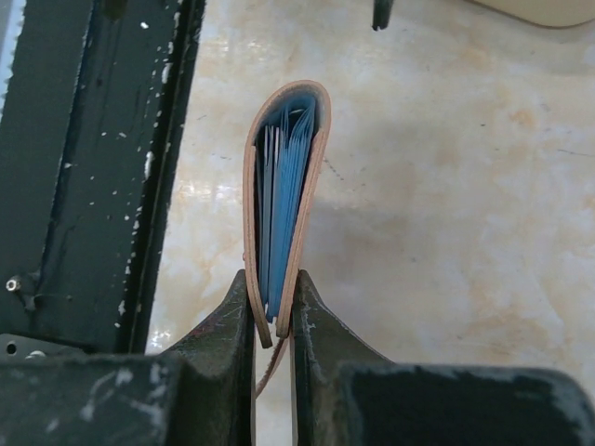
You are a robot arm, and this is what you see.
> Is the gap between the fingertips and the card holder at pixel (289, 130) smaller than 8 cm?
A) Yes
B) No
A
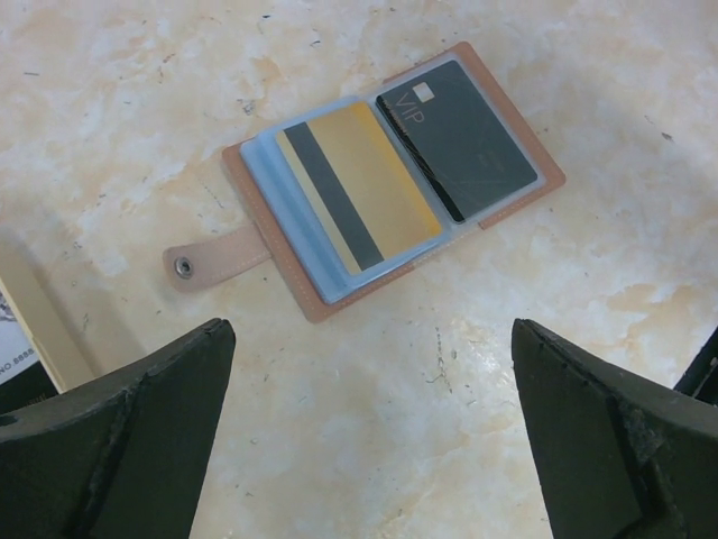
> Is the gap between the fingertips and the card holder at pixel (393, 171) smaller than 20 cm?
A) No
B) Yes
B
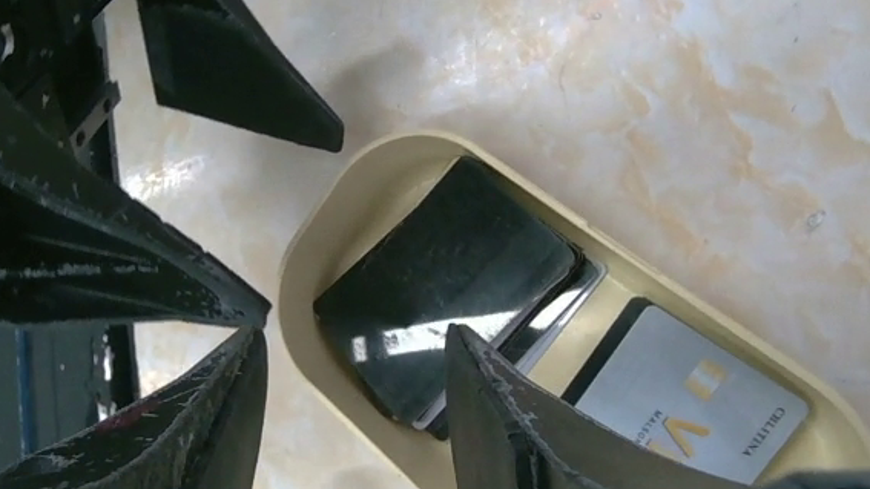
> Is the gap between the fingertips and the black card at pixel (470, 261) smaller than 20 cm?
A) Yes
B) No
A
